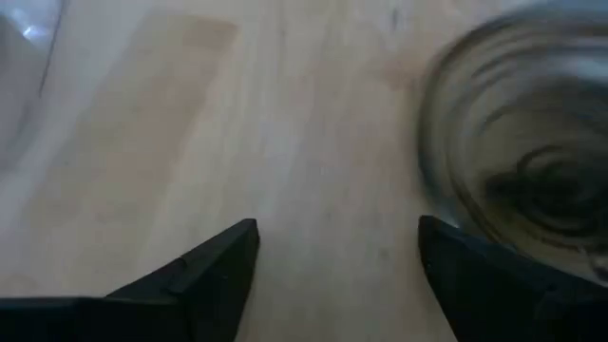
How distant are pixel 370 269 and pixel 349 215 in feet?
0.07

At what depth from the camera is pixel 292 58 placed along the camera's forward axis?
0.470 ft

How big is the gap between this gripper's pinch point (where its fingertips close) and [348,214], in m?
0.01

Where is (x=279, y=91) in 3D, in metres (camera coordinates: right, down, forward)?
(-0.012, -0.037, 0.137)

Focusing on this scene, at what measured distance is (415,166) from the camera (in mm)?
130

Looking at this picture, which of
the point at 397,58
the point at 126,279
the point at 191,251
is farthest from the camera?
the point at 397,58

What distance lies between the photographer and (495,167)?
0.13 m

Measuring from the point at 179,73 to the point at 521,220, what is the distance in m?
0.16

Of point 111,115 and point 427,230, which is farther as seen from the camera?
point 111,115

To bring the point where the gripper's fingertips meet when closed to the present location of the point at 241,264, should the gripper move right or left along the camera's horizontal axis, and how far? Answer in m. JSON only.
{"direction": "left", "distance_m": 0.029}

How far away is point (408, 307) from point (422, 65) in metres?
0.11

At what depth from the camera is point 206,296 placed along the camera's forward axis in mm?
68

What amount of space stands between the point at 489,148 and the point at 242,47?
0.12 m

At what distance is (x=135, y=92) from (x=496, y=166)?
6.20 inches

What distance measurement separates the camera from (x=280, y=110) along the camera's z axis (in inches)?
5.26

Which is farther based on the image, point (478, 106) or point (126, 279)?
point (478, 106)

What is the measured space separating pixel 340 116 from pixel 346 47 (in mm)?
38

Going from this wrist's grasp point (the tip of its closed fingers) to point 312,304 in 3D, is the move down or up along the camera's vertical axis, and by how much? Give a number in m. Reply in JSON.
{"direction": "down", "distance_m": 0.026}

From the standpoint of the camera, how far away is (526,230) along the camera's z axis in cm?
12.1

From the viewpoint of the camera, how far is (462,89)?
0.465 feet

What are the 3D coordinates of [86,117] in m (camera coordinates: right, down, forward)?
(-0.090, -0.023, 0.125)

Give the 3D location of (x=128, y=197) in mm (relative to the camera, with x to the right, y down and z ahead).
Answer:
(-65, 8, 113)

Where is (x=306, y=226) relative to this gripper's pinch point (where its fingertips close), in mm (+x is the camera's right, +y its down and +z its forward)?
(-10, 1, 6)

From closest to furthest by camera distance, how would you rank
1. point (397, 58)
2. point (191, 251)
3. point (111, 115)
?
point (191, 251) → point (111, 115) → point (397, 58)

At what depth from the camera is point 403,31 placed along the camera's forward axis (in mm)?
152

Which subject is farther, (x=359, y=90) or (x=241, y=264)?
(x=359, y=90)

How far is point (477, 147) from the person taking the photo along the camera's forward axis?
0.435ft
